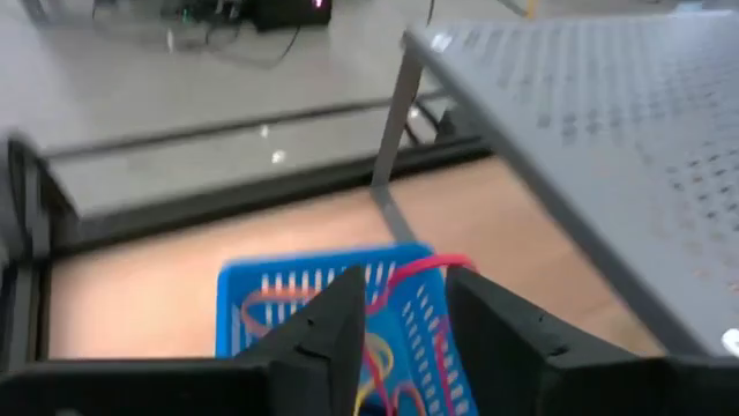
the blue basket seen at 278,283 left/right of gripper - left
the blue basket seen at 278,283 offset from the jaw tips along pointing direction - 0.077 meters
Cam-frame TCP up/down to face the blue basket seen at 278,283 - down
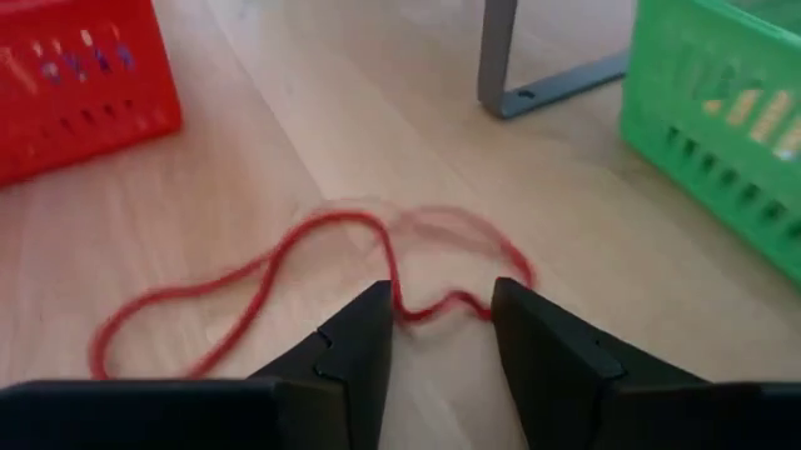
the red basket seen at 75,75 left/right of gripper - left
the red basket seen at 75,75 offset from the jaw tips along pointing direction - 0.046 meters
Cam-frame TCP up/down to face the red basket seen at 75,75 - up
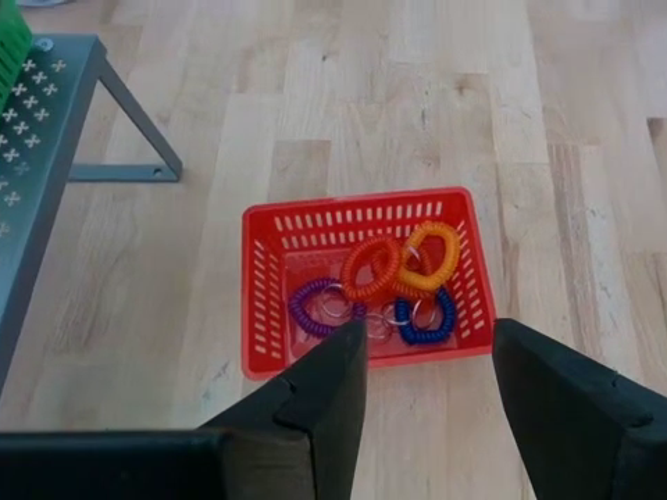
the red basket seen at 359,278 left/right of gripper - left
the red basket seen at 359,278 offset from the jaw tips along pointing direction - 0.206 meters
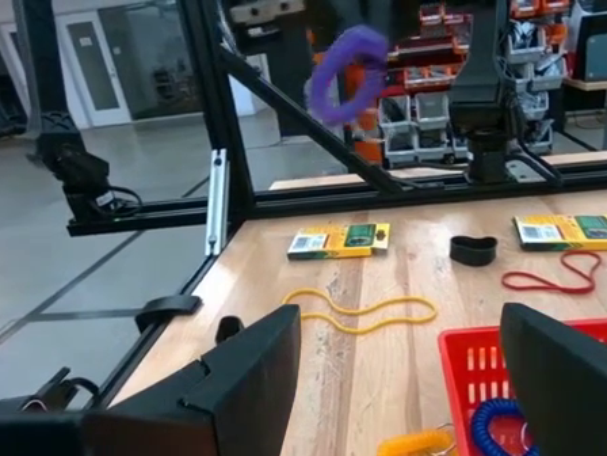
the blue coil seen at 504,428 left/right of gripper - right
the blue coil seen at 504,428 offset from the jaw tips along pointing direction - 0.113 meters
